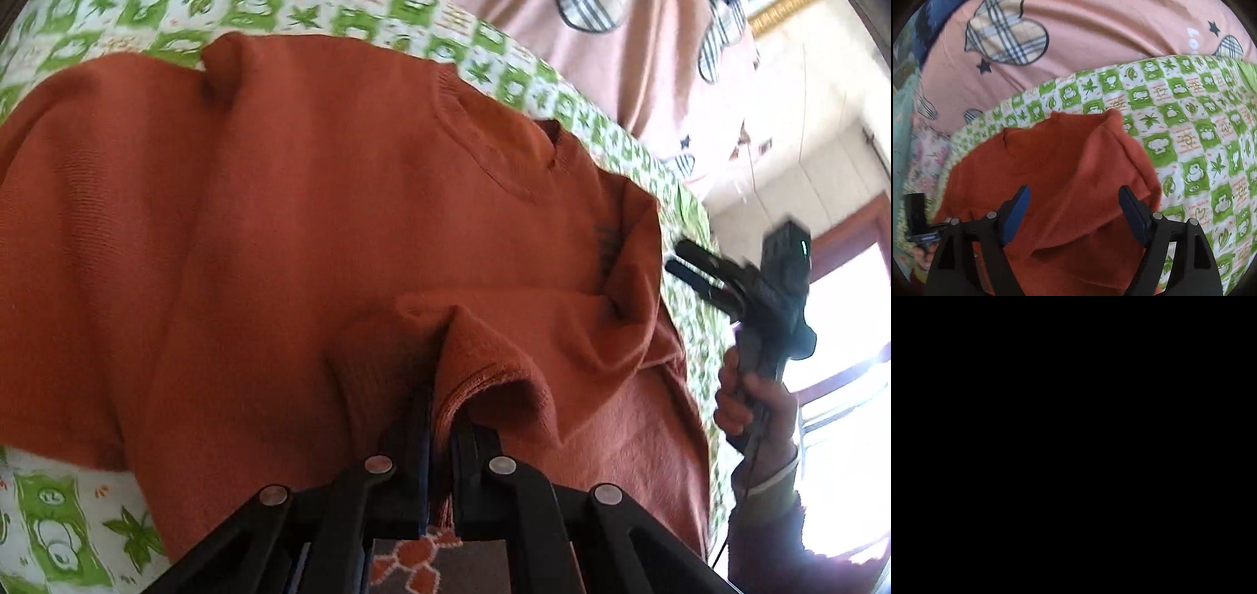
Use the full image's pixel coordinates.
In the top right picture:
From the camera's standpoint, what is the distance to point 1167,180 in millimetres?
138

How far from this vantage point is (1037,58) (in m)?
0.229

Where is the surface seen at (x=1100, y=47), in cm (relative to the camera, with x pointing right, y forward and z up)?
(5.1, 21.0, 19.3)

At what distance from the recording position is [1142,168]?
0.153 metres

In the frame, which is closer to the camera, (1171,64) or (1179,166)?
(1179,166)

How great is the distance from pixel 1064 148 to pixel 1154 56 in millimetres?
253

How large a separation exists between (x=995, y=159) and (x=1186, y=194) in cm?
34.2

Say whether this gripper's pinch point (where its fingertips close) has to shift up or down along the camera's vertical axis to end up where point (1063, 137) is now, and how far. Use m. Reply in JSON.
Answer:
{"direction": "up", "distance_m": 0.057}

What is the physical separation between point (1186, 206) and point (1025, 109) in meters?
0.335

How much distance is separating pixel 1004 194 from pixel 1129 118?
24.7 centimetres

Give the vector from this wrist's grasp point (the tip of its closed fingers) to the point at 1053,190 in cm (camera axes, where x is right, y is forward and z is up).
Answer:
(-2.9, 6.4, -2.0)

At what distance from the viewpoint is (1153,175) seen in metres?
0.147

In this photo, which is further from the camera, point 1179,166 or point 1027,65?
point 1027,65

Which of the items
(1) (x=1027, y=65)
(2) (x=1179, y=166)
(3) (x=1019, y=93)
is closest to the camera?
(2) (x=1179, y=166)

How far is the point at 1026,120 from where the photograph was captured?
0.298 metres

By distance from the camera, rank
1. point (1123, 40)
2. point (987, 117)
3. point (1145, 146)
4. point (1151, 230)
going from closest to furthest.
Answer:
point (1151, 230) < point (1145, 146) < point (1123, 40) < point (987, 117)

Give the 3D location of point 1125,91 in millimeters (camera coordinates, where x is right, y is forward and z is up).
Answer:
(88, 211, 100)

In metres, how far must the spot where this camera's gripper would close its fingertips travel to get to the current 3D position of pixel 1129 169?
0.074

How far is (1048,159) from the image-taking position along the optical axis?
22.2cm

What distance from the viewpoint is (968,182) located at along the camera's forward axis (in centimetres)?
27.4

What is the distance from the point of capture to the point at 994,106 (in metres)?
0.338

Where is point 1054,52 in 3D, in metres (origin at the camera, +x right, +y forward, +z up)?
(-0.036, 0.221, 0.189)

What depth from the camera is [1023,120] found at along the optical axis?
11.88 inches

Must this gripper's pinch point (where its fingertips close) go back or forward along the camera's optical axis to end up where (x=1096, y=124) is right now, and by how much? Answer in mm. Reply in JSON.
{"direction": "forward", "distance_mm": 70}

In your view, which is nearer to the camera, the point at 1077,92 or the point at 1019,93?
the point at 1077,92

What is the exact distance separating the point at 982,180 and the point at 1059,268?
24.2 centimetres

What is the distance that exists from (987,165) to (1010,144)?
0.081 metres
